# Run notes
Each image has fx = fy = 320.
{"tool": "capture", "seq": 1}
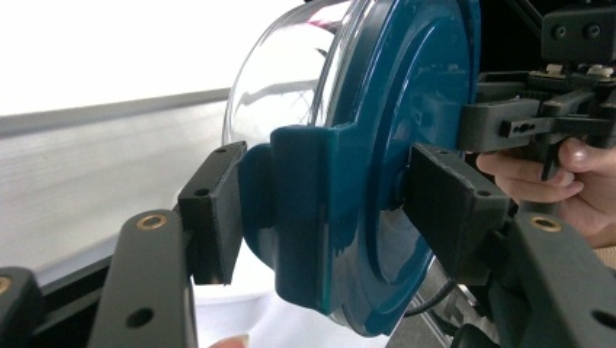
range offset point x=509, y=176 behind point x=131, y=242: 16.3 cm
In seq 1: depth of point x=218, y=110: 45.4 cm
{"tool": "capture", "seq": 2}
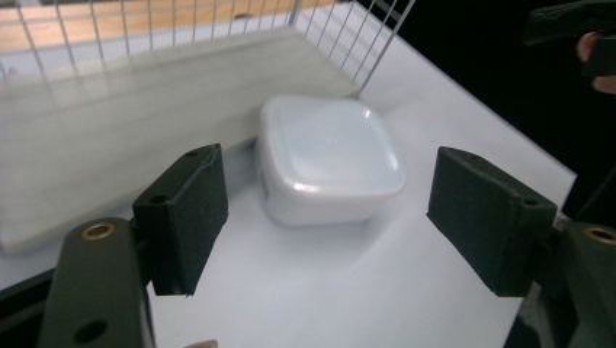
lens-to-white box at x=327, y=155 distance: 26.2 cm
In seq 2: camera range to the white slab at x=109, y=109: 27.7 cm
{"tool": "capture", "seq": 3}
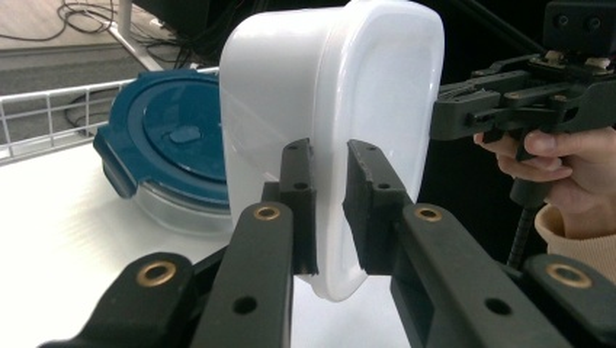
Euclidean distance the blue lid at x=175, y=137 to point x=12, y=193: 13.6 cm
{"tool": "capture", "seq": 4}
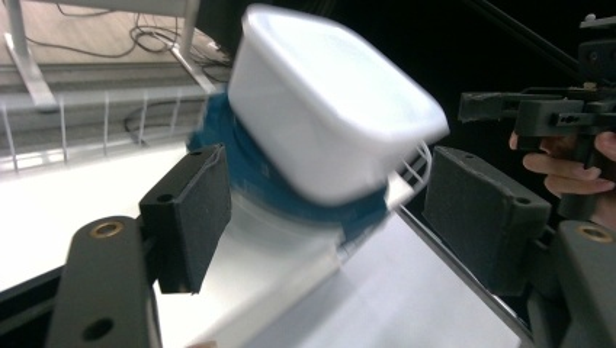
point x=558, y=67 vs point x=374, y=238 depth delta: 43.4 cm
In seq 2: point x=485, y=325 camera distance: 29.3 cm
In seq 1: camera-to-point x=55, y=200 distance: 27.7 cm
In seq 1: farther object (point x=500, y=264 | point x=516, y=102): point x=516, y=102
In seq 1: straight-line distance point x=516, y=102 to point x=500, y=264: 11.8 cm
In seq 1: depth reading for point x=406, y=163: 11.2 cm
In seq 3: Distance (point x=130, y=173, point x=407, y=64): 17.2 cm
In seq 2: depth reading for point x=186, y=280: 7.9 cm
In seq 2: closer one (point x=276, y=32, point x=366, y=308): point x=366, y=308
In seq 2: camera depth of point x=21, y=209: 20.9 cm
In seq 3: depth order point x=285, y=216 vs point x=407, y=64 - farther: point x=407, y=64
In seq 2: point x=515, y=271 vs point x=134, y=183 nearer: point x=515, y=271
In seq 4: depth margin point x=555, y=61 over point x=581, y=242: 96.9 cm
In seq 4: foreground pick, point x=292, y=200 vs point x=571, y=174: point x=292, y=200
